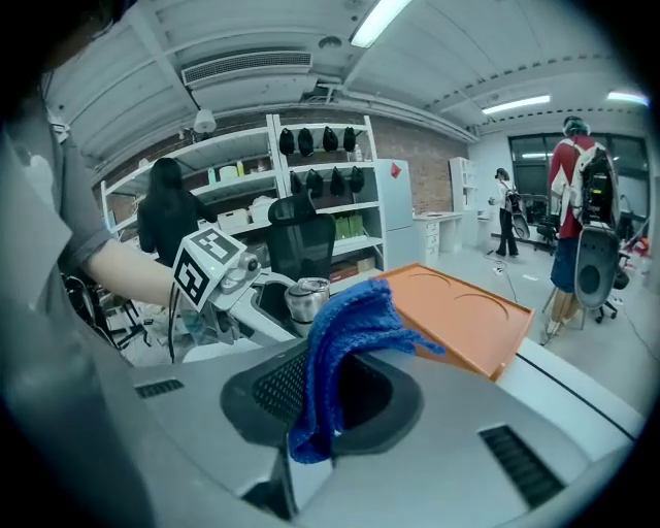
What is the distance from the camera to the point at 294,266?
2.957 feet

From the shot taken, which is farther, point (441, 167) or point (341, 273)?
point (441, 167)

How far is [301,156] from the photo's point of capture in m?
1.784

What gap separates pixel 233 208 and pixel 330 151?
1.309 metres

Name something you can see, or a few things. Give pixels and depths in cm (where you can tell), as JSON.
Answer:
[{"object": "container", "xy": [306, 300], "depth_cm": 16.5}, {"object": "cloth", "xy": [335, 351]}]

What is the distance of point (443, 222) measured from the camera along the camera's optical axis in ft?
7.580

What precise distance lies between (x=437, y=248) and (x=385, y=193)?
1.330 metres

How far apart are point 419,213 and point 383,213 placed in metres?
1.516

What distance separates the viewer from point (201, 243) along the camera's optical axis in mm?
151

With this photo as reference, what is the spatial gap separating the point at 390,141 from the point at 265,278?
3.012m

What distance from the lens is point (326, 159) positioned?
1899mm

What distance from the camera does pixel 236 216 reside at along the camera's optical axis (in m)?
1.231

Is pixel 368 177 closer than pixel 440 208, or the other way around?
pixel 368 177

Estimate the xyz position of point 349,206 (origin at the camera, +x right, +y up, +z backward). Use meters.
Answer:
(0.202, 0.548, -1.492)

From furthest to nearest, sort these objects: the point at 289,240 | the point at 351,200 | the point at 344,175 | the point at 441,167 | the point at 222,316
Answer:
the point at 441,167
the point at 351,200
the point at 344,175
the point at 289,240
the point at 222,316

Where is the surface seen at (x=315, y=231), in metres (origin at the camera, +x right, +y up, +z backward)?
(-0.073, 0.162, -0.816)

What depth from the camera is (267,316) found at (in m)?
0.170

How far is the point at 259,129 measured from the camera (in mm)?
1073
